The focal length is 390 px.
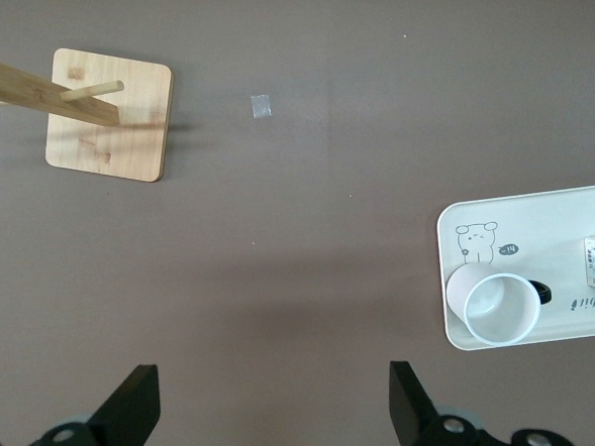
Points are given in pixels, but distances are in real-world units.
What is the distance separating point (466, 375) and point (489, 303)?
0.384ft

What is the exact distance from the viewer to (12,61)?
536mm

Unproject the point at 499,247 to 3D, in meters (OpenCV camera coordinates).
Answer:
(0.291, 0.036, 0.558)

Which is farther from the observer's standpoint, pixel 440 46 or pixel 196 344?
pixel 196 344

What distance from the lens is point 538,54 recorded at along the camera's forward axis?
52.5cm

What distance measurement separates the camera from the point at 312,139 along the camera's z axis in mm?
543

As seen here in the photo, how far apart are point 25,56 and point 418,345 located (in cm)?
68.9

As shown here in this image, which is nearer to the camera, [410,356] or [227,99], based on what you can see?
[227,99]

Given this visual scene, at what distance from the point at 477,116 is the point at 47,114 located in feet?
1.956

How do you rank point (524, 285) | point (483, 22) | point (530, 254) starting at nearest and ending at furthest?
point (524, 285)
point (483, 22)
point (530, 254)

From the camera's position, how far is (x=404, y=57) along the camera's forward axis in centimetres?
52.8

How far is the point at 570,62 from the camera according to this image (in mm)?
525

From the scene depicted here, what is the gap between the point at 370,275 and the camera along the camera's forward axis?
56.6 cm

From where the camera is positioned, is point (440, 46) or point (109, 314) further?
point (109, 314)

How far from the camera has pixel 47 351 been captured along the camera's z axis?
1.927 ft

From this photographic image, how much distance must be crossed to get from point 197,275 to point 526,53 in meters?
0.552

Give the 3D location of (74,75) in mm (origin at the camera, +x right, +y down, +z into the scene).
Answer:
(-302, -200, 529)

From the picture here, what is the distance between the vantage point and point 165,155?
54.8 centimetres

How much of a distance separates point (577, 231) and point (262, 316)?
47.1cm

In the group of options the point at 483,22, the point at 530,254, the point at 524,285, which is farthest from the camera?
the point at 530,254

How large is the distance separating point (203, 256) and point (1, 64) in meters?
0.320

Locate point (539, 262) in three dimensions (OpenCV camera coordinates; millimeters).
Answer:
(352, 58, 560)

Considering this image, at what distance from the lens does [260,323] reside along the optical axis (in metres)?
0.577
